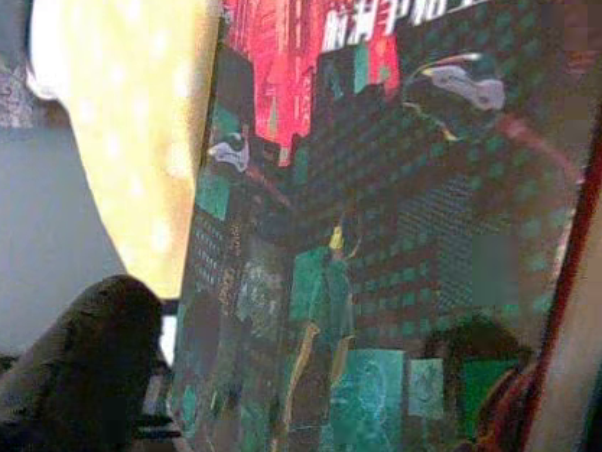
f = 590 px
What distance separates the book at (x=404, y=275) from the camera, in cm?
The book at (x=404, y=275) sits about 8.2 centimetres away.

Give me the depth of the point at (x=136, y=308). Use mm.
I'd say 91 millimetres.

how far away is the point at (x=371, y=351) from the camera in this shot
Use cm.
Somewhere near 8.7 centimetres.

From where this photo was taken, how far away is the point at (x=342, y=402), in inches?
The camera is 3.7 inches from the point at (x=342, y=402).

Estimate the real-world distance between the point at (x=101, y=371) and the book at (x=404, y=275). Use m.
Roughly 0.043 metres in a straight line.

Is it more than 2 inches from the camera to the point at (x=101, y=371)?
yes

